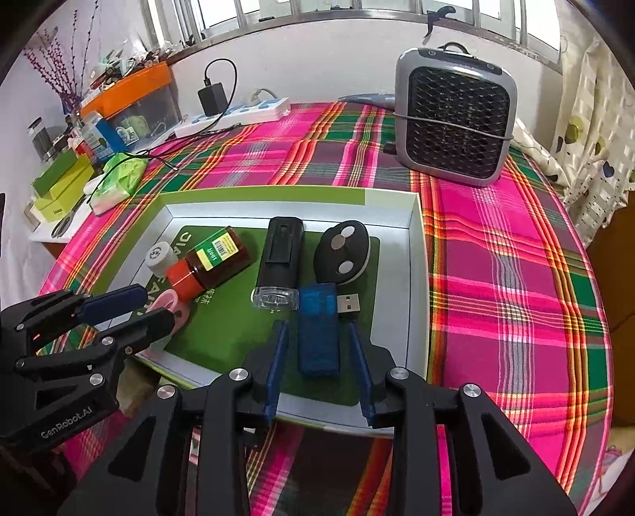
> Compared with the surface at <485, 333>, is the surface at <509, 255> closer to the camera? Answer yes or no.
no
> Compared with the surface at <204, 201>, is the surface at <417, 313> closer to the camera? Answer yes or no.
yes
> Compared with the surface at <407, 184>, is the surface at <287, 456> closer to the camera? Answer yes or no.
yes
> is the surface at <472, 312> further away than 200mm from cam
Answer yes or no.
no
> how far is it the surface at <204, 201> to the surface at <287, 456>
209mm
